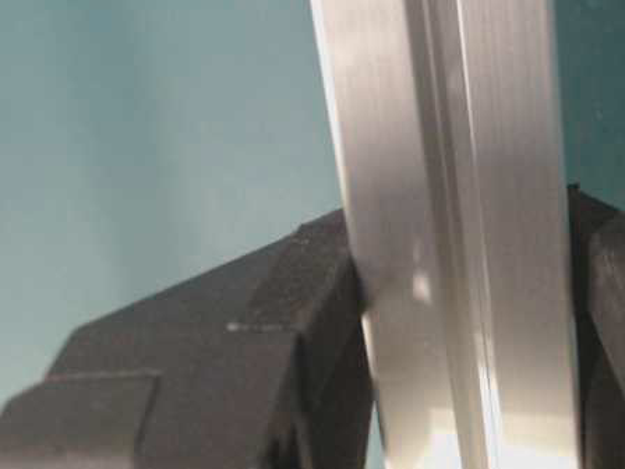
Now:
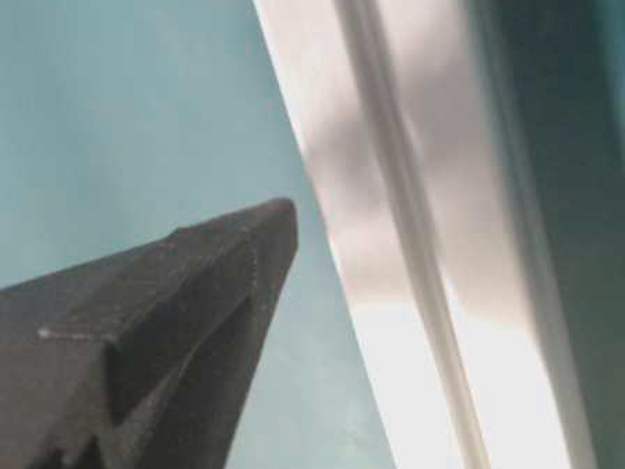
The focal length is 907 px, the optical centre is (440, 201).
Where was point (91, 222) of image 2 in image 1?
[126, 121]
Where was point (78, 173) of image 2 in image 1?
[120, 71]
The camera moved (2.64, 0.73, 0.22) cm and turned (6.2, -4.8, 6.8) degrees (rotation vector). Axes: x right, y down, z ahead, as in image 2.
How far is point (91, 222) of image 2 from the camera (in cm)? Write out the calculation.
Match in image 1: (126, 121)
Lens distortion: small
Corrected for the turn = (126, 121) rotated by (-6.2, 4.8, -6.8) degrees = (208, 252)
Parallax in x = 208 - 91 = 117 px
Pixels from centre = 208 - 440 = -232 px
Depth = (focal length * move right - pixels from centre * move ahead) / parallax = (907 * 2.64 - (-232) * 0.22) / 117 = (2394.48 - (-51.04)) / 117 = 2445.52 / 117 = 20.9 cm
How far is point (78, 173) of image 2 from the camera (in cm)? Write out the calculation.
Match in image 1: (120, 71)
Lens distortion: small
Corrected for the turn = (120, 71) rotated by (-6.2, 4.8, -6.8) degrees = (198, 205)
Parallax in x = 198 - 78 = 120 px
Pixels from centre = 198 - 440 = -242 px
Depth = (focal length * move right - pixels from centre * move ahead) / parallax = (907 * 2.64 - (-242) * 0.22) / 120 = (2394.48 - (-53.24)) / 120 = 2447.72 / 120 = 20.4 cm
